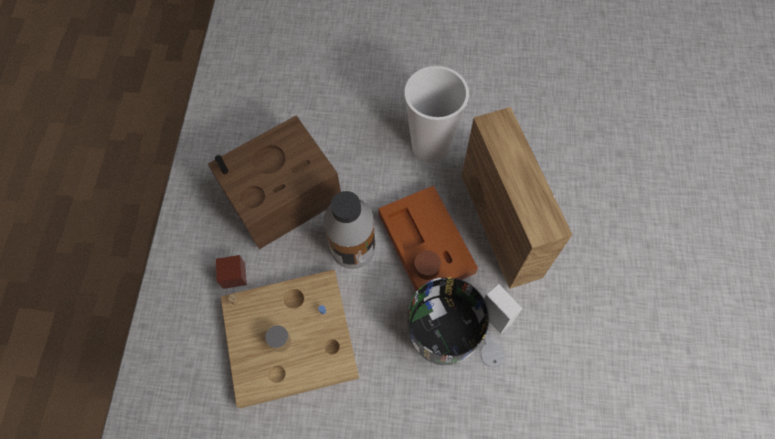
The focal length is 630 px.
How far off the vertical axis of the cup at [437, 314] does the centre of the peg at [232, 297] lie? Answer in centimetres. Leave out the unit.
23.3

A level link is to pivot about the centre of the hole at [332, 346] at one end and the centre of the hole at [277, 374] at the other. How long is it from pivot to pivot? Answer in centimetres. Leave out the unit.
6.4

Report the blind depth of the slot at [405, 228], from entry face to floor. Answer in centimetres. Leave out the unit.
1.0

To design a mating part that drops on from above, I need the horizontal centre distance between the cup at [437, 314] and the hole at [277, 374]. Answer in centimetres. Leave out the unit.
18.6

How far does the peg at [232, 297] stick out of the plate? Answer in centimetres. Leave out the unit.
1.4

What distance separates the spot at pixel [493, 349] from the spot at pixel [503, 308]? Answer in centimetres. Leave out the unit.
6.8

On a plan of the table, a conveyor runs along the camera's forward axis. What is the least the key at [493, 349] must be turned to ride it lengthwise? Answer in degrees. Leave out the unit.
9

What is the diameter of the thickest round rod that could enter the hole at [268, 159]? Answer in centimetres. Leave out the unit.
3.7

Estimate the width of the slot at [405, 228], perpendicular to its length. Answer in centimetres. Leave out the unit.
2.6

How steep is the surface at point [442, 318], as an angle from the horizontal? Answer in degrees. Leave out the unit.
0

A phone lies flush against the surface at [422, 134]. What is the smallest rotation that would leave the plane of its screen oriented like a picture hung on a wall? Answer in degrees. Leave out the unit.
6

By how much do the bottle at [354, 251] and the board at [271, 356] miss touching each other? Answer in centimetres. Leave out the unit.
1.1

